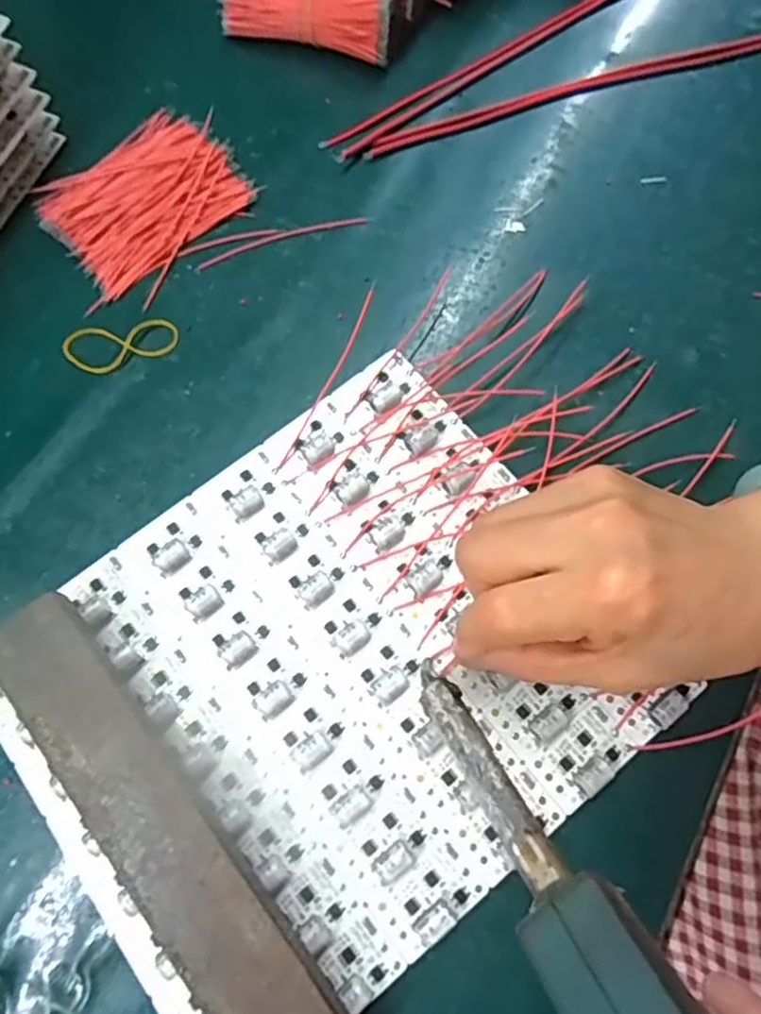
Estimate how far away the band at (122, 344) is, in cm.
34.0
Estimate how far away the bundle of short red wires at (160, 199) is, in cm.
36.7
